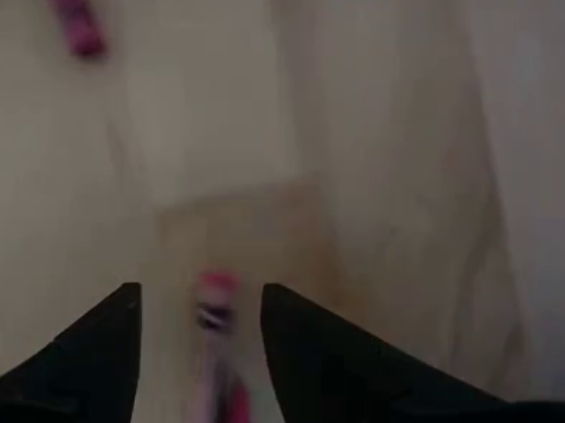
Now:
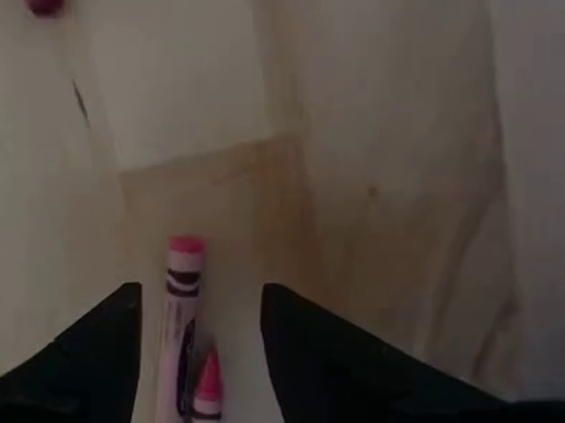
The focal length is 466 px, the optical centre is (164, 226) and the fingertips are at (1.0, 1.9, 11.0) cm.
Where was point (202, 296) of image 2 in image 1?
[234, 332]
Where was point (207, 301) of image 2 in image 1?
[237, 338]
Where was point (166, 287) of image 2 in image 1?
[197, 319]
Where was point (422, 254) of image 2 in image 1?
[435, 288]
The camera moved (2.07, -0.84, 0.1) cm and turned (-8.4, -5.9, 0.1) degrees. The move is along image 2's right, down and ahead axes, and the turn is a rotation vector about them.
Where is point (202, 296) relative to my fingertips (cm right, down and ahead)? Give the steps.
Same point in image 1: (234, 332)
Lens distortion: small
Corrected for the turn = (234, 332) rotated by (8.4, 5.9, -0.1) degrees = (282, 263)
Disparity in x = 282 − 202 = 80 px
Pixels from centre = 282 − 164 = 118 px
Depth = (focal length × move right − pixels from centre × move ahead) / disparity = (466 × 2.07 − 118 × 0.1) / 80 = (964.62 − 11.8) / 80 = 952.82 / 80 = 11.9 cm
Right of the camera = (x − centre x) × depth / focal length = (202 − 164) × 11.9 / 466 = 1.0 cm
Down from the camera = (y − centre y) × depth / focal length = (296 − 226) × 11.9 / 466 = 1.8 cm
From the fingertips = (right, down, depth) − fingertips = (1.0, 1.8, 11.9) − (1.0, 1.9, 11.0) = (0.0, -0.1, 0.9) cm
Would closing now pinch that exact spot? maybe
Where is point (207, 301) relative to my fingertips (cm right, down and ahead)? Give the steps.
Same point in image 1: (237, 338)
Lens distortion: small
Corrected for the turn = (237, 338) rotated by (8.4, 5.9, -0.1) degrees = (285, 269)
Disparity in x = 285 − 207 = 78 px
Pixels from centre = 285 − 164 = 121 px
Depth = (focal length × move right − pixels from centre × move ahead) / disparity = (466 × 2.07 − 121 × 0.1) / 78 = (964.62 − 12.1) / 78 = 952.52 / 78 = 12.2 cm
Right of the camera = (x − centre x) × depth / focal length = (207 − 164) × 12.2 / 466 = 1.1 cm
Down from the camera = (y − centre y) × depth / focal length = (301 − 226) × 12.2 / 466 = 2.0 cm
From the fingertips = (right, down, depth) − fingertips = (1.1, 2.0, 12.2) − (1.0, 1.9, 11.0) = (0.1, 0.1, 1.2) cm
Would closing now pinch that exact spot? maybe
